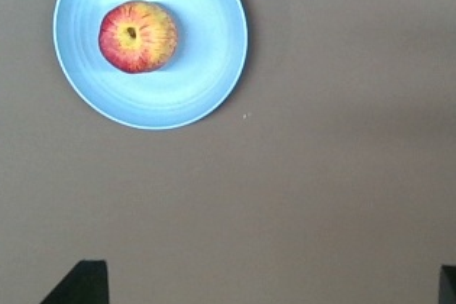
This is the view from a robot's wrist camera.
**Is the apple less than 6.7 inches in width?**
Yes

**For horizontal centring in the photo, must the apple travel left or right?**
Right

